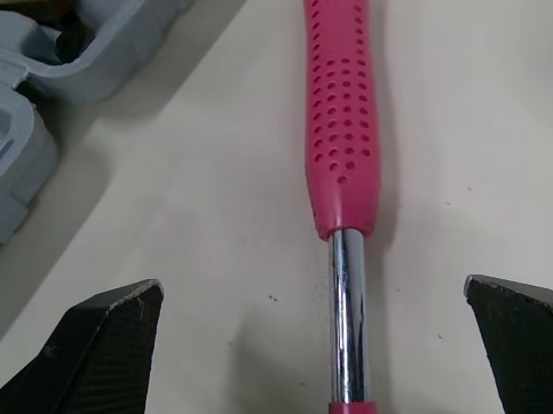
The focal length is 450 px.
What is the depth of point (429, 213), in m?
0.131
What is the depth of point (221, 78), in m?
0.154
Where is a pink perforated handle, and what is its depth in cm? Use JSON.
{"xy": [344, 148], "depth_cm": 12.6}
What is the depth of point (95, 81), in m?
0.145
